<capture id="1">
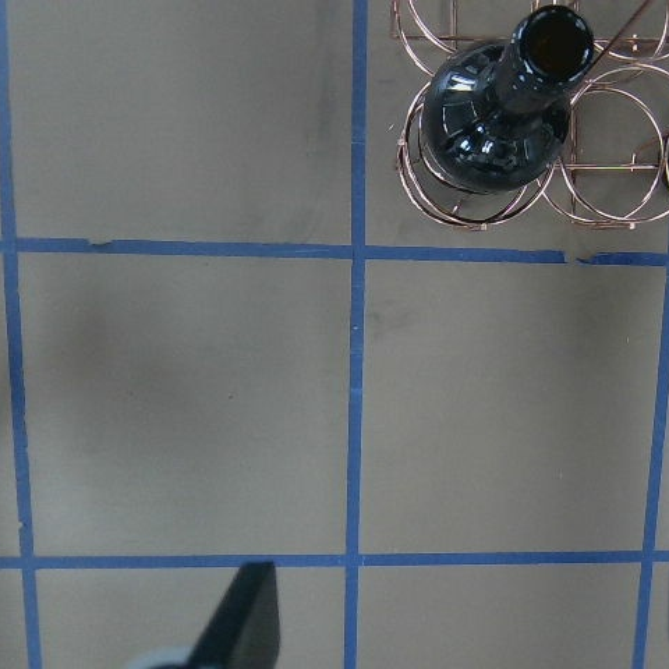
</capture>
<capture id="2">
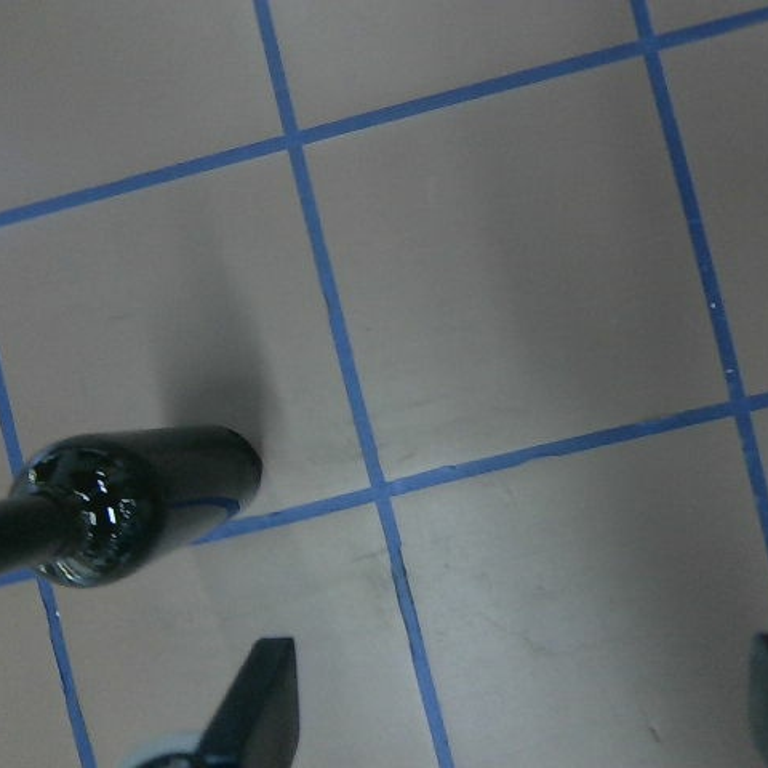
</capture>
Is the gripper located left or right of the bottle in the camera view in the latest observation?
right
